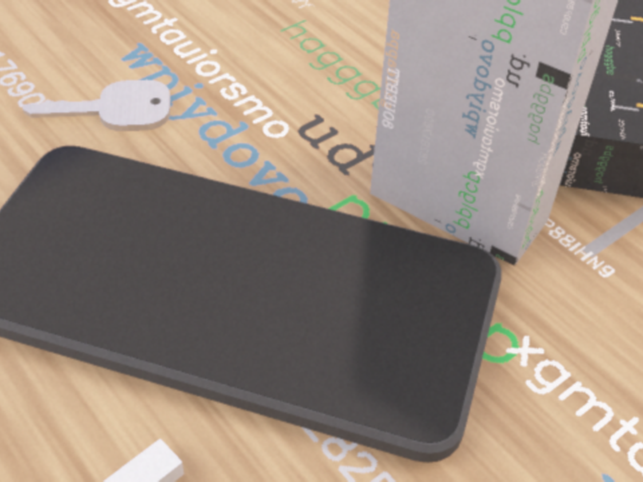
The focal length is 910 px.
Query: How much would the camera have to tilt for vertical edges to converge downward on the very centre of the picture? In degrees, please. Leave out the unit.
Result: 42
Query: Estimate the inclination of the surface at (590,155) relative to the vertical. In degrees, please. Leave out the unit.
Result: 0
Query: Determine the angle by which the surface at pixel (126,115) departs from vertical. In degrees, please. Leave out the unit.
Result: 90
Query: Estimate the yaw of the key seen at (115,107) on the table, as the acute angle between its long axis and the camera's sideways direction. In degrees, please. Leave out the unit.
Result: 5
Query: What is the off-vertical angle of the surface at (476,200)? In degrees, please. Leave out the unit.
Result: 0
